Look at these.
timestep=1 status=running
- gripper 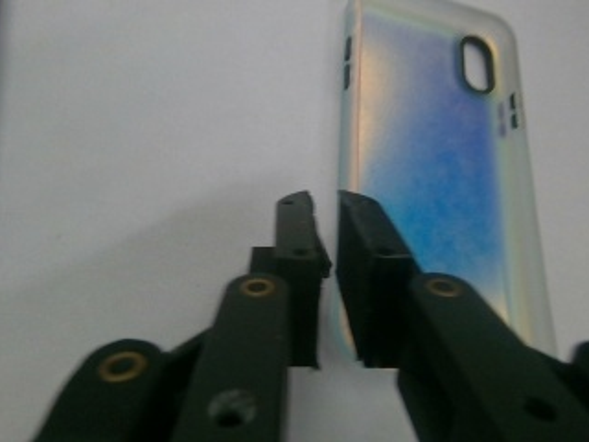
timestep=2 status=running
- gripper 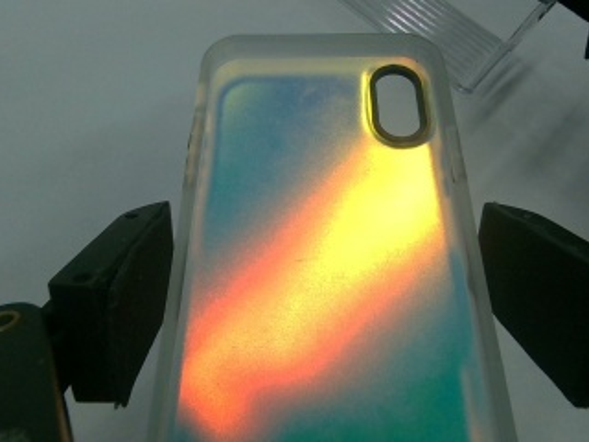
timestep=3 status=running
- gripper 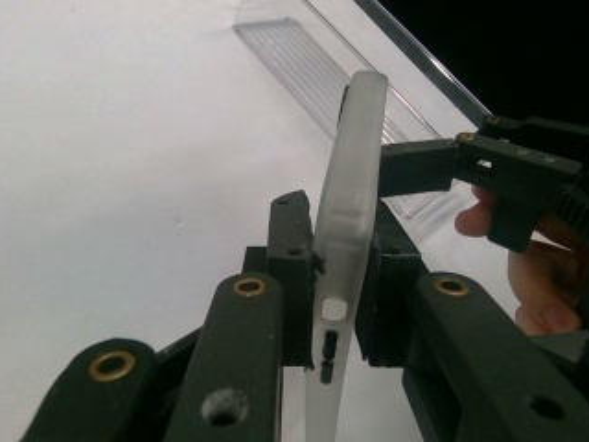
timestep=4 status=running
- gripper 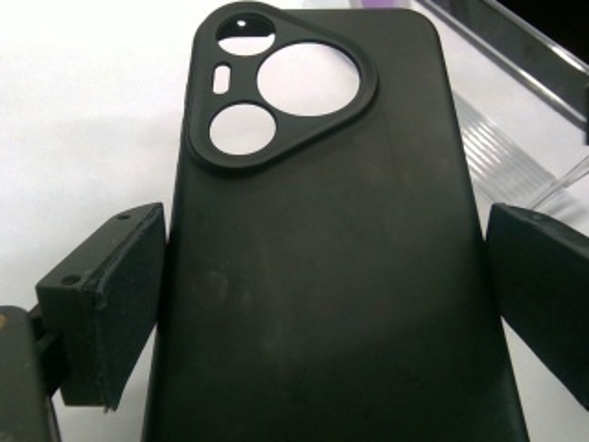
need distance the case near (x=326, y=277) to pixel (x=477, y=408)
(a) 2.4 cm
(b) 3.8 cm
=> b
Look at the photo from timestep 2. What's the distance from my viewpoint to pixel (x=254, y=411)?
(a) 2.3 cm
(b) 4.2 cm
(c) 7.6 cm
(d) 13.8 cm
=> c
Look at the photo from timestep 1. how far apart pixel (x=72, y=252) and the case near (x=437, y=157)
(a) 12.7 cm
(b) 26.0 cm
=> a
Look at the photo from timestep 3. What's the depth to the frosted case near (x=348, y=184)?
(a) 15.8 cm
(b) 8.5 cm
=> b
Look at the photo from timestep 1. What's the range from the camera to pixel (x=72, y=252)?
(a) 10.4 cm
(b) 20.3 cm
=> a
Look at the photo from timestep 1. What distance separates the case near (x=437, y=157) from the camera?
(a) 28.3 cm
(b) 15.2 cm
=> b
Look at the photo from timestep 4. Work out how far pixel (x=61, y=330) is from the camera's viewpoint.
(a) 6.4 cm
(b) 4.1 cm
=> a
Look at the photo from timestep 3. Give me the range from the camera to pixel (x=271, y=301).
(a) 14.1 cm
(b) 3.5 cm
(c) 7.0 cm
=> c
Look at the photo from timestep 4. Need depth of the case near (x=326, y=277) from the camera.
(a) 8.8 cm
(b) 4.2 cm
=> a
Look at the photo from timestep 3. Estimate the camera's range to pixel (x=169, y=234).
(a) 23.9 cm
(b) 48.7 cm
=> a
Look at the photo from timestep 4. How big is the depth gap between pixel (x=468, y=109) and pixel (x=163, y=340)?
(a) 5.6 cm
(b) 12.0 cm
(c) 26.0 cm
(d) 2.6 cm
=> c
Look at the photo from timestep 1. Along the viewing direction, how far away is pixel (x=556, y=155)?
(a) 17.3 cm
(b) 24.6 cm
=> a
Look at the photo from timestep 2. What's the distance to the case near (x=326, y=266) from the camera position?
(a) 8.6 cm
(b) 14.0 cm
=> a
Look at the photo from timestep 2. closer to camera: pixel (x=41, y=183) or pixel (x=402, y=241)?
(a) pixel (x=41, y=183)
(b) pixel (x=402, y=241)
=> b
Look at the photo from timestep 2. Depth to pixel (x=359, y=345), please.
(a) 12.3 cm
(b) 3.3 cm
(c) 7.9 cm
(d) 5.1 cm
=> c
